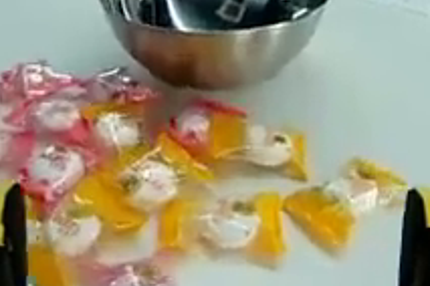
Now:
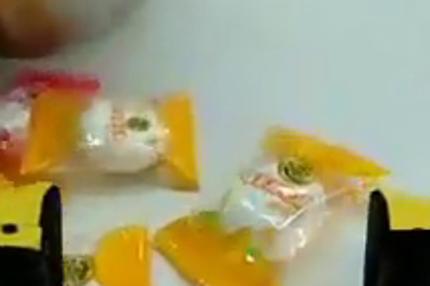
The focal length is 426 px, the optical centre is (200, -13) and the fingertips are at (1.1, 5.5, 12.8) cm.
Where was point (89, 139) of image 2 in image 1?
[249, 144]
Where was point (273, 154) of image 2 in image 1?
[353, 167]
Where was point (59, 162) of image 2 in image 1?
[229, 154]
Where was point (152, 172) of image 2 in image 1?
[282, 168]
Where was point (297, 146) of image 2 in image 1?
[366, 167]
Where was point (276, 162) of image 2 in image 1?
[355, 171]
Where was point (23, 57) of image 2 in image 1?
[195, 88]
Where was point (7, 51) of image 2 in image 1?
[188, 85]
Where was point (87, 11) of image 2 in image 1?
[249, 76]
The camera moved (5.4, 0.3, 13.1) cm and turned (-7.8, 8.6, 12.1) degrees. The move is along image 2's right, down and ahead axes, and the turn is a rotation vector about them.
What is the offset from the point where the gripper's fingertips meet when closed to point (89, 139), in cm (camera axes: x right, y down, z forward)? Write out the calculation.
Same point in image 1: (249, 144)
Lens distortion: too large to triangulate
Estimated depth ≈ 15.3 cm
Right of the camera ≈ -4.3 cm
Down from the camera ≈ 5.9 cm
From the fingertips = (right, down, depth) − fingertips = (-4.3, 5.9, 15.3) − (1.1, 5.5, 12.8) = (-5.4, 0.4, 2.5) cm
If I closed now, would that point be between the fingertips? no
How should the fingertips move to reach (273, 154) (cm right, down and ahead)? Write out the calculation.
Same point in image 1: (353, 167)
Lens distortion: too large to triangulate
Estimated depth ≈ 14.6 cm
Right of the camera ≈ 2.7 cm
Down from the camera ≈ 6.1 cm
From the fingertips = (right, down, depth) − fingertips = (2.7, 6.1, 14.6) − (1.1, 5.5, 12.8) = (1.6, 0.6, 1.8) cm
If I closed now, would that point be between the fingertips? no
